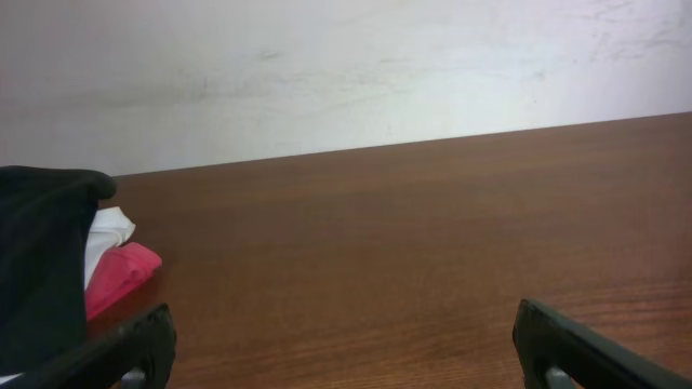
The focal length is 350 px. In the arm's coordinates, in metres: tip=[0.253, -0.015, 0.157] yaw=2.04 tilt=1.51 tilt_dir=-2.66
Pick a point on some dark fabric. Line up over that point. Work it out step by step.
Dark fabric: at (49, 196)
Spot straight below the gripper: below the image
Gap right in the image ~ -0.291 m
Gap up in the image ~ 0.219 m
Image right, in the arm's axes = (cos(yaw), sin(yaw)) = (cos(2.04), sin(2.04)) = (-0.452, 0.892)
Image up, in the arm's axes = (-sin(yaw), cos(yaw)) = (-0.892, -0.452)
Move = gap right * image right + gap up * image up = -0.291 * (-0.452, 0.892) + 0.219 * (-0.892, -0.452) = (-0.064, -0.359) m
Goal = tip + move = (0.253, -0.015) + (-0.064, -0.359) = (0.189, -0.374) m
Length of the move = sqrt((-0.064)**2 + (-0.359)**2) = 0.365 m
Lined up already (within 0.02 m)? 0.365 >= 0.02, so no
